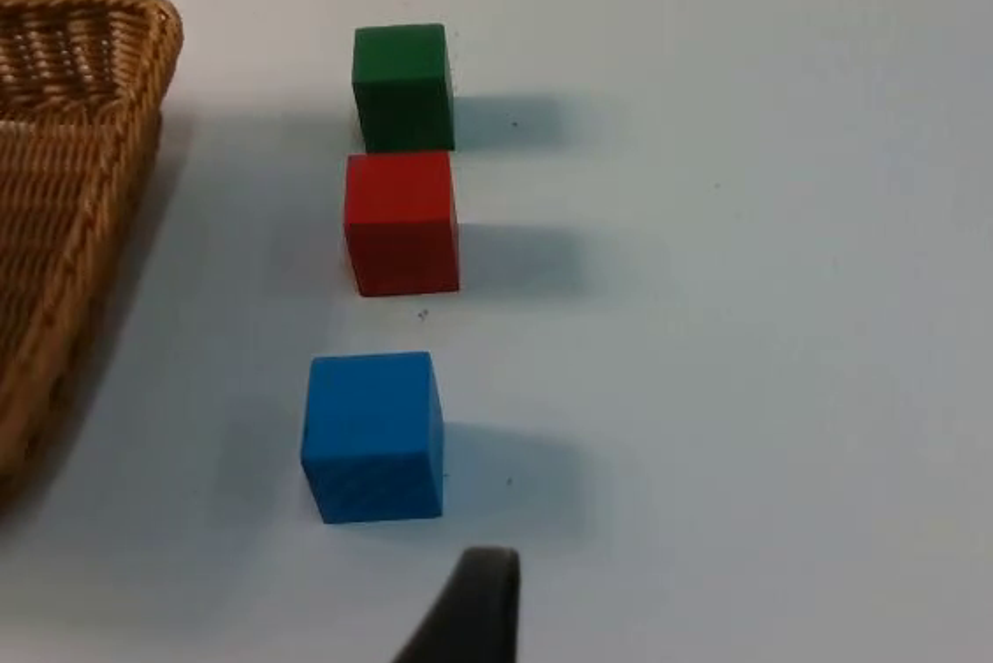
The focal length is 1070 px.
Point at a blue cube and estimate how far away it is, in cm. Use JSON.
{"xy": [373, 447], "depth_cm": 41.4}
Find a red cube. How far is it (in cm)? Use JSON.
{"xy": [399, 211], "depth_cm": 49.9}
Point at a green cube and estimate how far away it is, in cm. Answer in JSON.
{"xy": [399, 62], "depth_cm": 58.5}
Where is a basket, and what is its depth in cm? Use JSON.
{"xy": [88, 53], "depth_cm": 59.8}
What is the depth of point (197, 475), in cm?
46.9
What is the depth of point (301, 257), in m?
0.558
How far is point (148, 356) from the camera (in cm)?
51.6
